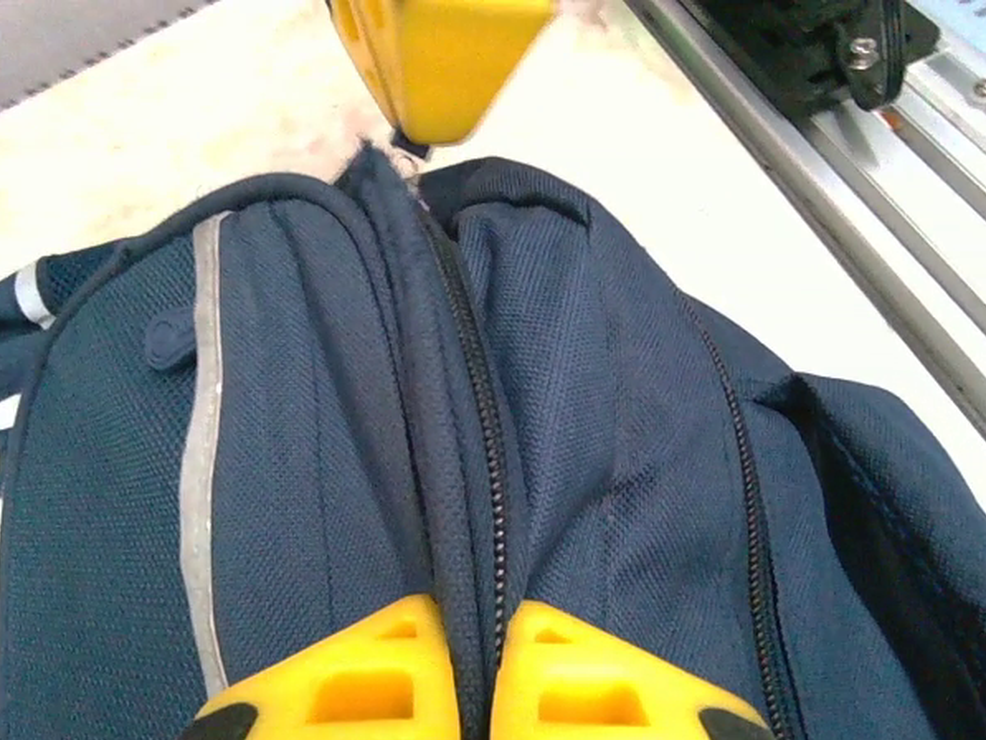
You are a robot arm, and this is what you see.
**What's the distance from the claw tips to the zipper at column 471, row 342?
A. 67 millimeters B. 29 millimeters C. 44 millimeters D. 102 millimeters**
C

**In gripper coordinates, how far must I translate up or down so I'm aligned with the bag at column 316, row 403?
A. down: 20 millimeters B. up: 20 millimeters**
B

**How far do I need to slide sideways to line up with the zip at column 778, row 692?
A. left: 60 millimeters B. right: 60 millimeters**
B

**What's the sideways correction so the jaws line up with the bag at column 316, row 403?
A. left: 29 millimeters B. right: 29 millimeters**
A

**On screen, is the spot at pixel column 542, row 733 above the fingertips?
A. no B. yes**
A

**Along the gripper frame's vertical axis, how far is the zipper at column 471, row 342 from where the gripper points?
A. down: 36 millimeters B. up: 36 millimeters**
B

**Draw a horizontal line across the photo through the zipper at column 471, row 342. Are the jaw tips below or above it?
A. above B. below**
B

